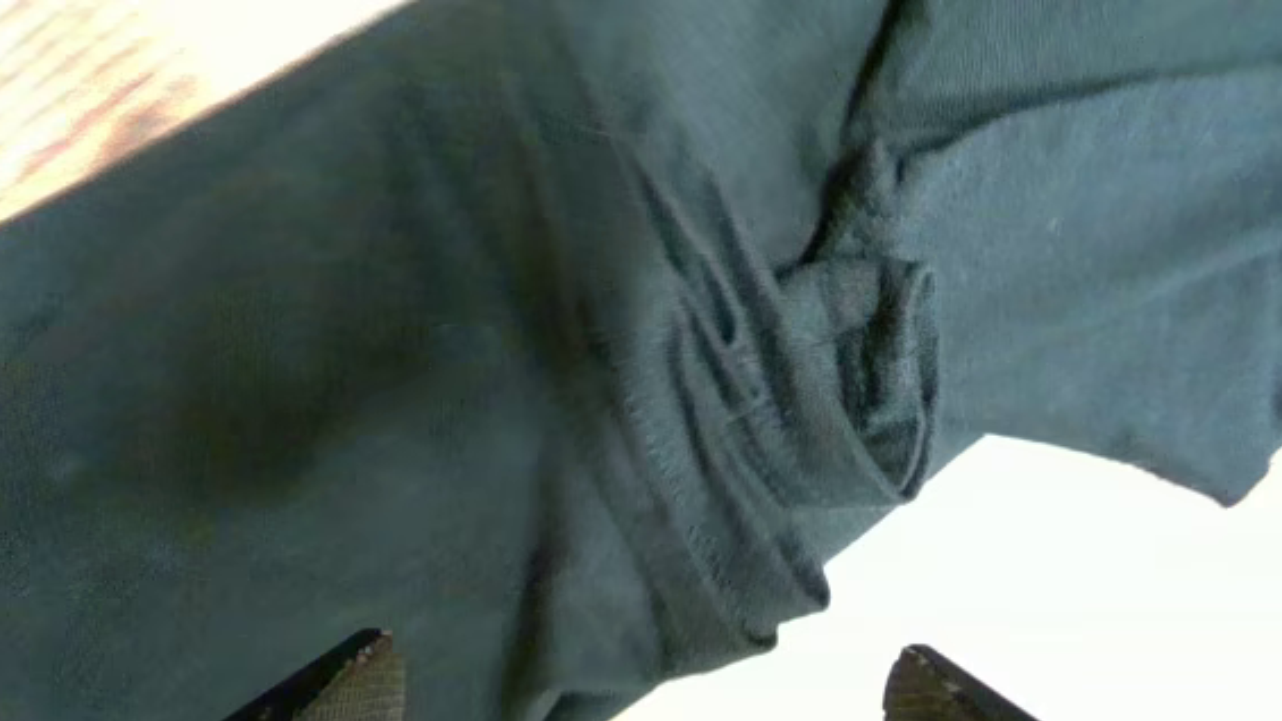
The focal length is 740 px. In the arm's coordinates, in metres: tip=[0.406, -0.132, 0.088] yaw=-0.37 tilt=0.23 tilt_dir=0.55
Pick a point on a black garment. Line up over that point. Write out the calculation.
Black garment: at (477, 361)
Where the gripper would land: (597, 464)
Offset right in the image ≈ -0.027 m
Offset up in the image ≈ 0.025 m
Image right, in the arm's axes = (cos(yaw), sin(yaw)) = (cos(-0.37), sin(-0.37)) = (0.932, -0.362)
Image up, in the arm's axes = (-sin(yaw), cos(yaw)) = (0.362, 0.932)
Move = offset right * image right + offset up * image up = -0.027 * (0.932, -0.362) + 0.025 * (0.362, 0.932) = (-0.016, 0.033) m
Goal = tip + move = (0.406, -0.132) + (-0.016, 0.033) = (0.390, -0.099) m
Distance to move = sqrt((-0.016)^2 + 0.033^2) = 0.037 m
Lined up before the move (within 0.02 m)? 0.037 >= 0.02, so no
